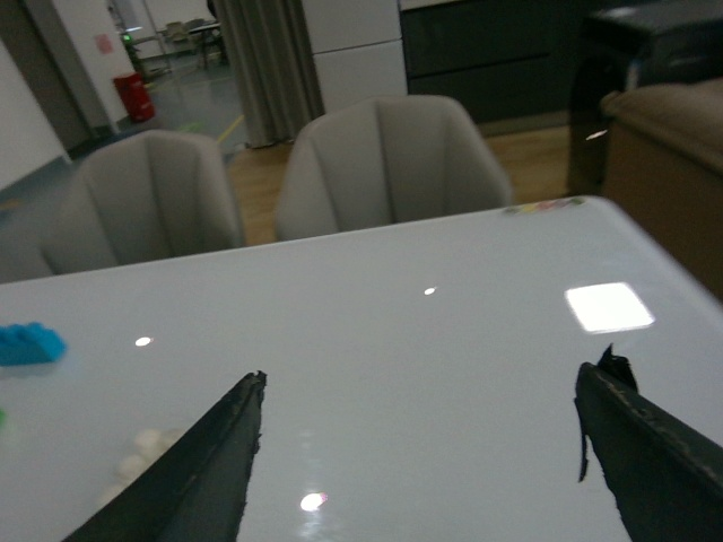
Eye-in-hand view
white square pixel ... (609, 307)
